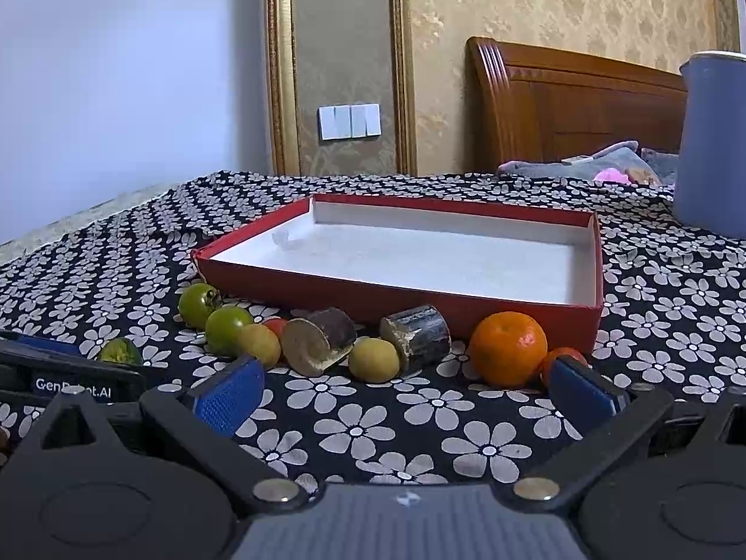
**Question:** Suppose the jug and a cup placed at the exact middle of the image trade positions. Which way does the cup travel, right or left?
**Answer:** right

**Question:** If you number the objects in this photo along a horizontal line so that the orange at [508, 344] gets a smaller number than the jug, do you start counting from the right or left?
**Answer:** left

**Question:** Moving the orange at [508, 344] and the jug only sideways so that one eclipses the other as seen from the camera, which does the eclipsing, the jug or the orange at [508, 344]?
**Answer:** the orange

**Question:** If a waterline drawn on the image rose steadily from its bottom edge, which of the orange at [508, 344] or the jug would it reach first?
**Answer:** the orange

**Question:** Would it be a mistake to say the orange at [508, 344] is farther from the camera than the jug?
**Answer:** yes

